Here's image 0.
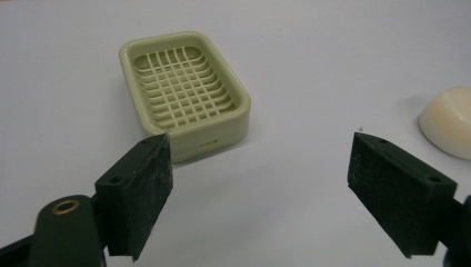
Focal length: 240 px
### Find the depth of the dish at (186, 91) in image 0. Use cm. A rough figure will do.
21 cm.

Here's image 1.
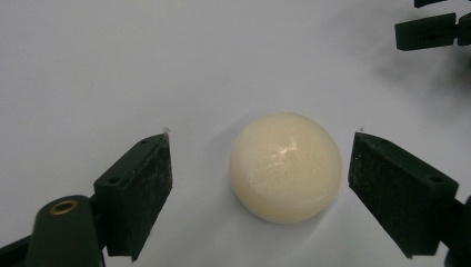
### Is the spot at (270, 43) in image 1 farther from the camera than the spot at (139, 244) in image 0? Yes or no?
Yes.

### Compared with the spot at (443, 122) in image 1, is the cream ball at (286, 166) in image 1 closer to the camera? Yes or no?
Yes.

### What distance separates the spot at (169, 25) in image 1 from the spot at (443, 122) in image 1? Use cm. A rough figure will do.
27 cm.

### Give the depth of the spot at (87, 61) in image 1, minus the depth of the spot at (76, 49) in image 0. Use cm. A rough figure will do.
-4 cm.

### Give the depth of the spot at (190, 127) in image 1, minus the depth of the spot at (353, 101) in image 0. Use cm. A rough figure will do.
-6 cm.

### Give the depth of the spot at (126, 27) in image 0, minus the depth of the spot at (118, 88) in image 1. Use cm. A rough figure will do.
9 cm.

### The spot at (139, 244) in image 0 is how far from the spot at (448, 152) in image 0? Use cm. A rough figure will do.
26 cm.

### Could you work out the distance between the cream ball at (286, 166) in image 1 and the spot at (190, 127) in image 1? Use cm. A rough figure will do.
8 cm.

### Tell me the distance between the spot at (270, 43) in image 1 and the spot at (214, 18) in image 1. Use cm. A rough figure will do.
7 cm.

